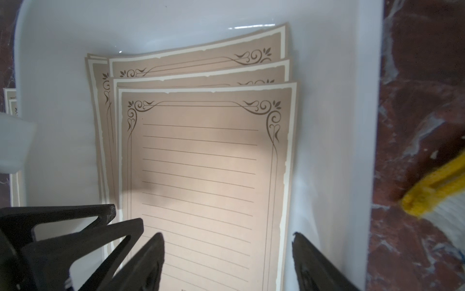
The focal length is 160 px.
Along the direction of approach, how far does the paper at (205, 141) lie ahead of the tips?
about 8.1 cm

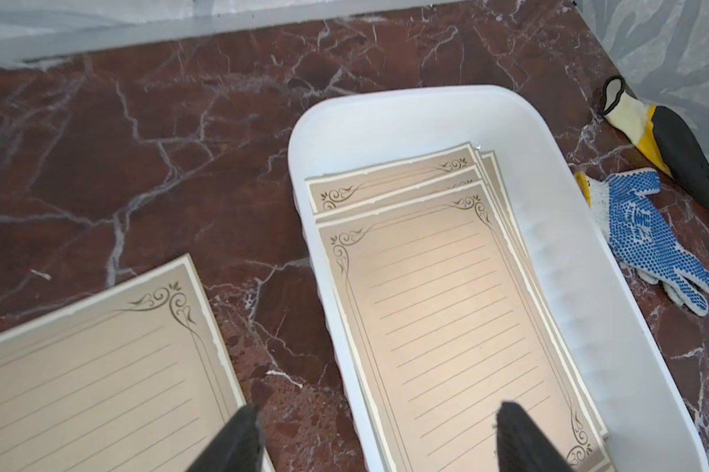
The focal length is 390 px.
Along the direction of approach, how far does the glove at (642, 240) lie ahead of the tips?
about 30.8 cm

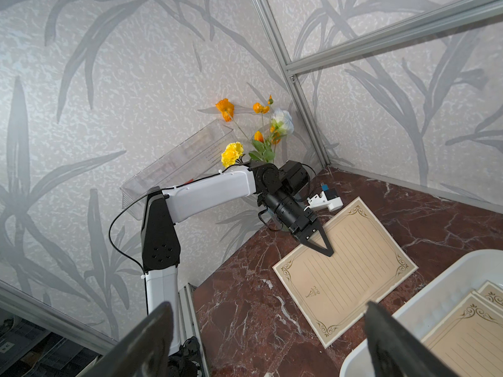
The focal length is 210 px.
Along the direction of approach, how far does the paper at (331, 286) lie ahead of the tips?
about 26.3 cm

